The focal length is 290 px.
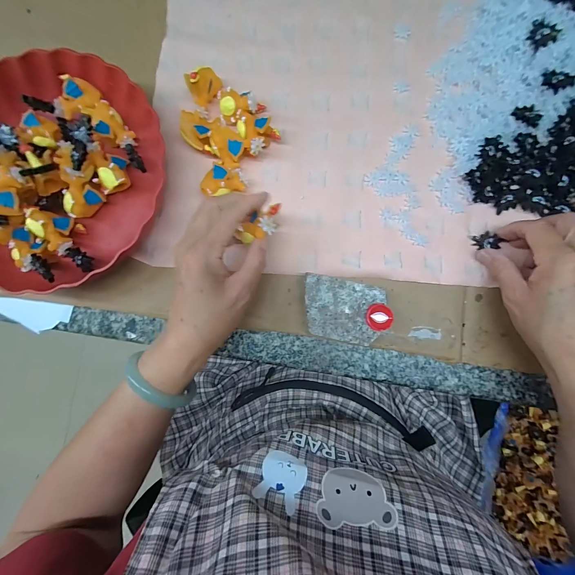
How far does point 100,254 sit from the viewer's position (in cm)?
31.6

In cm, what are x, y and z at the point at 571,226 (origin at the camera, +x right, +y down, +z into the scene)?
(23.9, -5.1, 24.1)

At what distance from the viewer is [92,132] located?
30.0cm

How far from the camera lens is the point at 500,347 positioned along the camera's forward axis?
0.957ft

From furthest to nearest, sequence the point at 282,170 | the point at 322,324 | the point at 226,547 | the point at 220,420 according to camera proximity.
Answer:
the point at 220,420 → the point at 282,170 → the point at 322,324 → the point at 226,547

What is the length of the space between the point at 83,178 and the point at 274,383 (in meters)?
0.302

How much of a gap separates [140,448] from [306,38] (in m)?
0.459

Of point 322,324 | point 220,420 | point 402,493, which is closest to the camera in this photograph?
point 402,493

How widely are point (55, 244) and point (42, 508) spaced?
23.1cm

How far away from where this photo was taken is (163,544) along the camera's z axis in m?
0.166

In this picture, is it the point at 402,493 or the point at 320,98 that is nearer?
the point at 402,493

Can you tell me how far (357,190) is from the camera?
30.9 cm

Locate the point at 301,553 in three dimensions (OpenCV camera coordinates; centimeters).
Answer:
(0.7, 13.6, 14.6)

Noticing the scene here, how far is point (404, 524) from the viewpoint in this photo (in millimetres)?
183

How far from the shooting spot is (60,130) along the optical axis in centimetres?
31.2

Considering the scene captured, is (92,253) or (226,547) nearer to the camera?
(226,547)

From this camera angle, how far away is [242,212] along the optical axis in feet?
0.761

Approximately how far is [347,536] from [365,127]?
1.186 feet

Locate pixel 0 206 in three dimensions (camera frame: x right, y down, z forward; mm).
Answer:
(-271, -77, 270)

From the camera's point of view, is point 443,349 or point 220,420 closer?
point 443,349

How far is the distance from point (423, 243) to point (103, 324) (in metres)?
0.358

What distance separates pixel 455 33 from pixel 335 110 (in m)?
0.156

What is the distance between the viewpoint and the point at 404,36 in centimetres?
32.2
